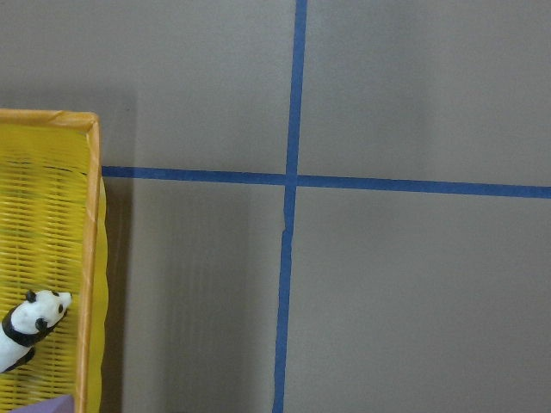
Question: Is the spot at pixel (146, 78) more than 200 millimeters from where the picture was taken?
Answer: yes

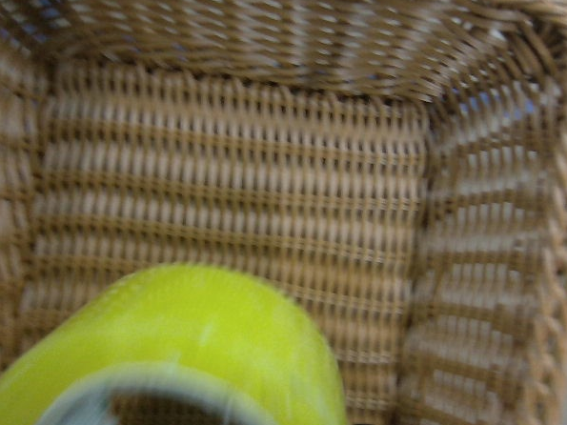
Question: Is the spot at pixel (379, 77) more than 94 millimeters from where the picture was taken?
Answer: yes

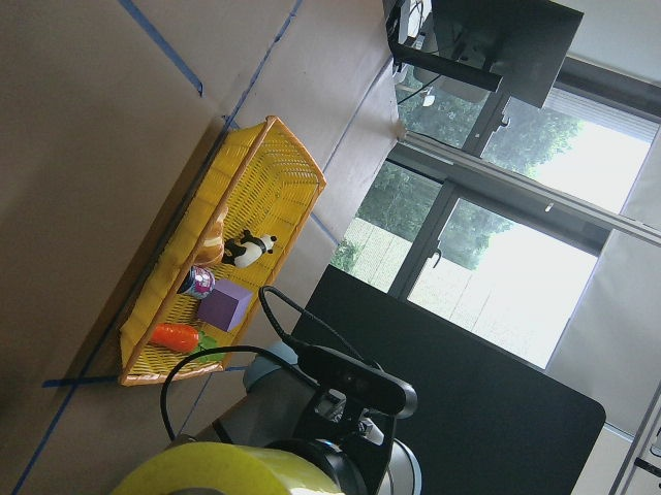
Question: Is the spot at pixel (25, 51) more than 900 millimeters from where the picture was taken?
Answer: no

